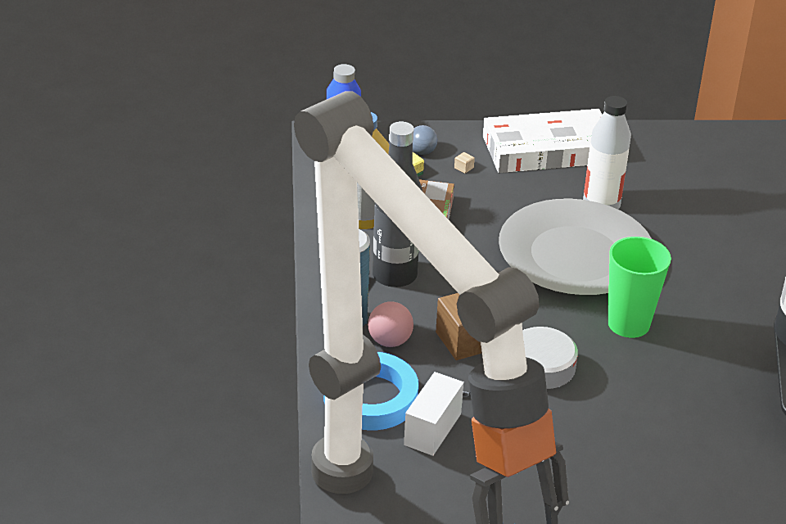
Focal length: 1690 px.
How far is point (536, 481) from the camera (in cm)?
195.2
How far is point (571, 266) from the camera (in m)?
2.26
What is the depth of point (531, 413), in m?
1.63
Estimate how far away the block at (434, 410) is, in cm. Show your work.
Actual size ~ 9.6 cm
Edge pixels: (410, 447), (455, 380)
Size in the image = sqrt((455 - 410)**2 + (447 - 380)**2) = 81 px
Depth = focal length * actual size / size in the image = 1690 * 9.6 / 81 = 200.3 cm
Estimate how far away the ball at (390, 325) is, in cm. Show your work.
Actual size ~ 5.6 cm
Edge pixels: (390, 301), (390, 346)
Size in the image = 346 - 301 = 45 px
Depth = focal length * actual size / size in the image = 1690 * 5.6 / 45 = 210.3 cm
